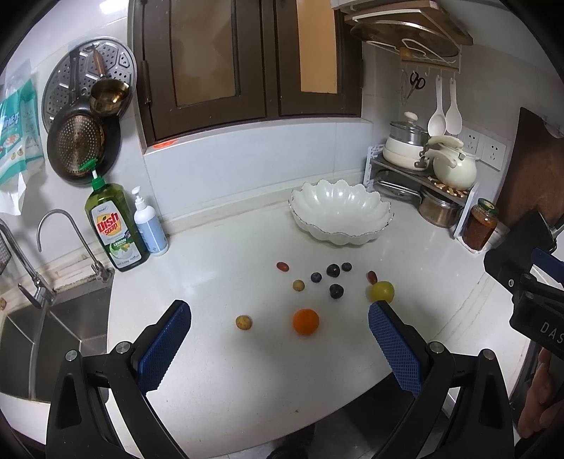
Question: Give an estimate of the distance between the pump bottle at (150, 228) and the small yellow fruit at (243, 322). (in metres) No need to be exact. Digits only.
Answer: 0.32

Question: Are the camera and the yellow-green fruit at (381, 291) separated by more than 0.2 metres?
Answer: Yes.

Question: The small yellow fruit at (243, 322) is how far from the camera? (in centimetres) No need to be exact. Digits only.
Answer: 34

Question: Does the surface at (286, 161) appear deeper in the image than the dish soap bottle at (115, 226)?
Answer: Yes.

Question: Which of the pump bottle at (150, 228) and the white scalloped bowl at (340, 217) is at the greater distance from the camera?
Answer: white scalloped bowl

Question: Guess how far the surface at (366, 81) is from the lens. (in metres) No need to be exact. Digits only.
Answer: 0.61

